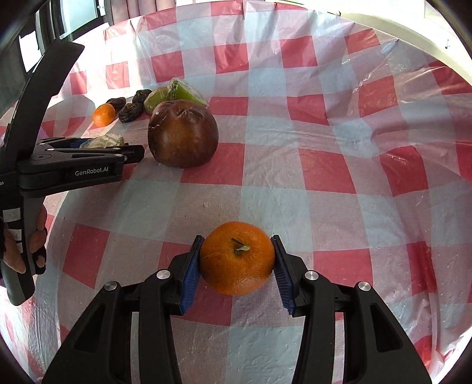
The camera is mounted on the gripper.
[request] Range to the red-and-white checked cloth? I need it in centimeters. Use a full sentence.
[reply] Judging by eye, the red-and-white checked cloth is 18.3 centimetres from the camera.
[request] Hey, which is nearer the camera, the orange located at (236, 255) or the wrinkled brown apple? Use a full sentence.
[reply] Comparing the orange located at (236, 255) and the wrinkled brown apple, the smaller distance from the camera belongs to the orange.
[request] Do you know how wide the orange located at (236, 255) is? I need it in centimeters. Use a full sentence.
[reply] Width-wise, the orange located at (236, 255) comes in at 4.0 centimetres.
